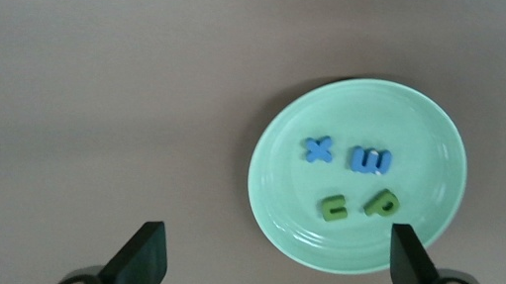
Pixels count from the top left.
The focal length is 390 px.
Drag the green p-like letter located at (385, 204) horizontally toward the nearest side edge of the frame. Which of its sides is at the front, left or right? right
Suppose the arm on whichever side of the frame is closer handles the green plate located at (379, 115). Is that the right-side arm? yes
